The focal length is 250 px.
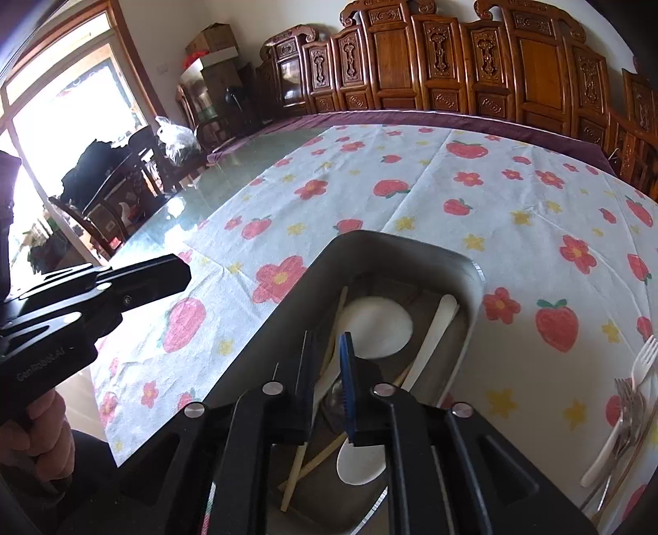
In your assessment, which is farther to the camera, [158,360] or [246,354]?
[158,360]

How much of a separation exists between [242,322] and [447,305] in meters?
0.193

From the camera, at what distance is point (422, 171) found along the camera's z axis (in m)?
0.341

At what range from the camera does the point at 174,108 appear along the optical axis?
4.585 ft

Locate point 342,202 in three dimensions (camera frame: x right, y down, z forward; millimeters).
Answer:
(21, -103, 337)

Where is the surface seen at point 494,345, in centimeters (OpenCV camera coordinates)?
(12.8, 5.2, 15.9)

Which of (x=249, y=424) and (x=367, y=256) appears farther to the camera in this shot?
(x=367, y=256)

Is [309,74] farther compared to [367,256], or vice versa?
[309,74]

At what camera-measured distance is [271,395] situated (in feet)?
0.245

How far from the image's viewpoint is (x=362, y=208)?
31.3 cm

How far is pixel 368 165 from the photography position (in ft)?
1.295

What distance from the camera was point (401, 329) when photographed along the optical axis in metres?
0.175

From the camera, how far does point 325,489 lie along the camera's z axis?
0.127 m

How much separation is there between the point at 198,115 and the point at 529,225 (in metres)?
1.963

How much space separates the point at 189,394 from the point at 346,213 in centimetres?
27.7

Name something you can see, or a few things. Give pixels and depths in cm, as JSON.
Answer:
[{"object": "flowered tabletop", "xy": [472, 197], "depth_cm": 27.4}]

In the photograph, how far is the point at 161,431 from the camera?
0.171 feet

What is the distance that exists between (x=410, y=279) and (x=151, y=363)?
0.304 m
